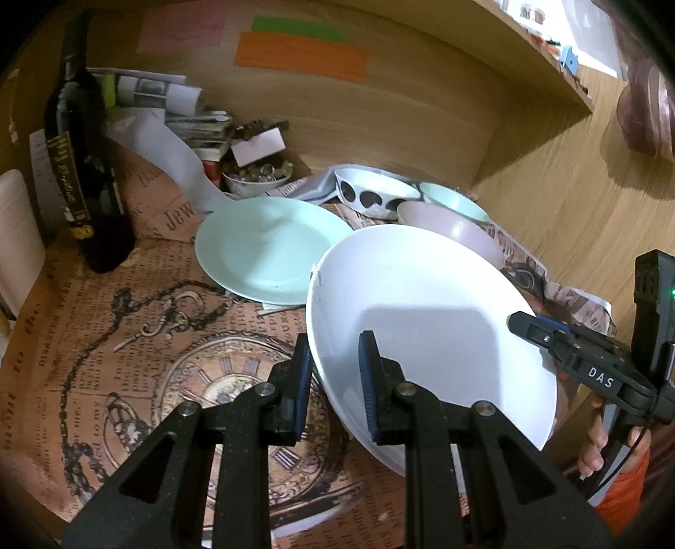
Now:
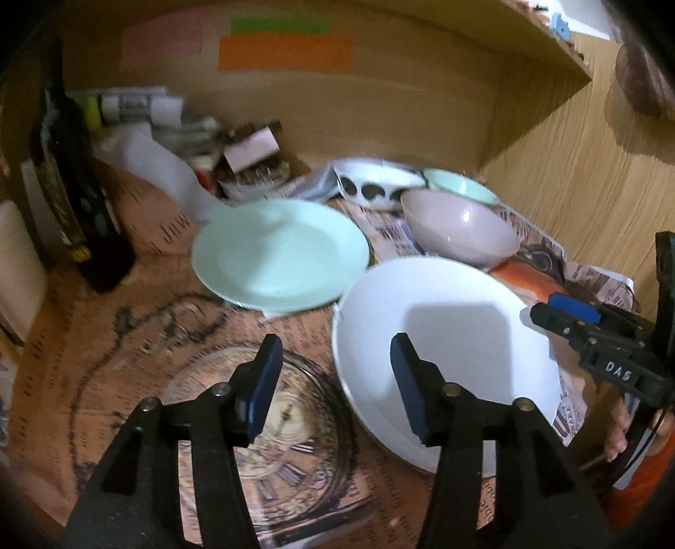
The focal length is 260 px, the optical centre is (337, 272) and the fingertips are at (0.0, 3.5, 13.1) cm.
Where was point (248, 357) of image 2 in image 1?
[249, 347]
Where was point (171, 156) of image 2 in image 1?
[181, 144]
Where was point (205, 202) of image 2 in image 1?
[209, 193]
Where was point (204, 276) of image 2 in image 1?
[206, 265]
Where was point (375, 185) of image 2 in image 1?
[373, 193]
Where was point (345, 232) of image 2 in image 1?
[340, 235]
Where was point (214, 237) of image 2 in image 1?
[217, 228]
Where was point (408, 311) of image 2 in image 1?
[390, 311]
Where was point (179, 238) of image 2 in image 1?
[182, 226]
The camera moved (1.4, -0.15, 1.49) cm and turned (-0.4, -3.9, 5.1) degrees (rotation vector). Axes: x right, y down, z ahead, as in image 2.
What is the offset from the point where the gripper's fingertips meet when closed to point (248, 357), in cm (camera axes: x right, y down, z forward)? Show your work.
Match in image 1: (249, 347)
Lens distortion: small
Corrected for the turn = (249, 347) rotated by (0.4, 3.9, -5.1) degrees = (275, 350)
Shift in x = 275 - 248 = 27 px
Pixels from centre = 275 - 337 = -62 px
Depth = (focal length * move right - pixels from centre * move ahead) / shift = (260 * 1.4 - (-62) * 1.49) / 27 = (364 - (-92.38)) / 27 = 456.38 / 27 = 16.9 cm
Right of the camera ≈ -6.3 cm
Down from the camera ≈ 6.0 cm
From the fingertips = (right, down, depth) - fingertips = (-6.3, 6.0, 16.9) - (0.0, 3.5, 13.1) = (-6.3, 2.5, 3.8) cm
Between the fingers? no
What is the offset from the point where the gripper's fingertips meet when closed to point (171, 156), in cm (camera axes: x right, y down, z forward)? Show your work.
Match in image 1: (181, 144)
Lens distortion: too large to triangulate
Depth ≈ 22.9 cm
Right of the camera ≈ -18.9 cm
Down from the camera ≈ -13.2 cm
From the fingertips = (right, down, depth) - fingertips = (-18.9, -13.2, 22.9) - (0.0, 3.5, 13.1) = (-18.9, -16.7, 9.8) cm
Between the fingers? no
